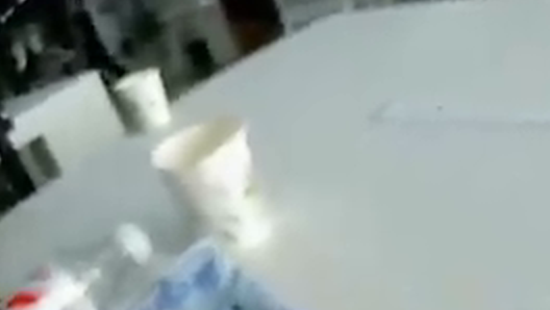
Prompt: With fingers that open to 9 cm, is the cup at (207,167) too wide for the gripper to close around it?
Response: No

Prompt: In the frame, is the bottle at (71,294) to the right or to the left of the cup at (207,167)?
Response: Left

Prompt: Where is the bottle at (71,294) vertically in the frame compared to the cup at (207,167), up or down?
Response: Down

